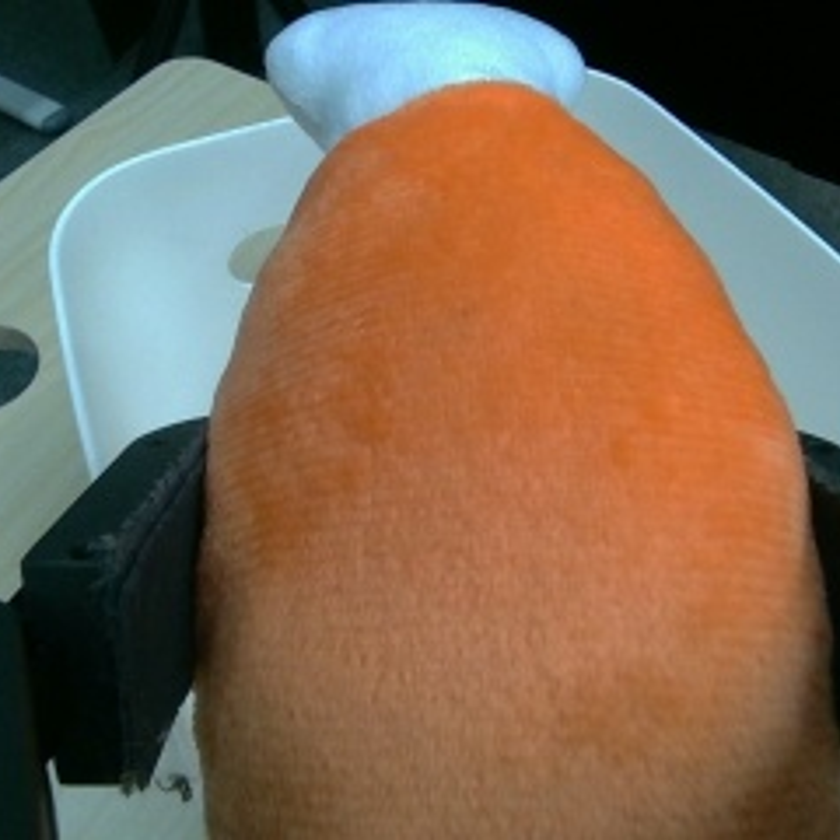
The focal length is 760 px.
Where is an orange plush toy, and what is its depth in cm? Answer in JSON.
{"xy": [516, 638], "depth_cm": 6.4}
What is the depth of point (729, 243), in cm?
23.7
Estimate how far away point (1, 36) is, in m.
1.488
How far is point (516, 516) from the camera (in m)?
0.067
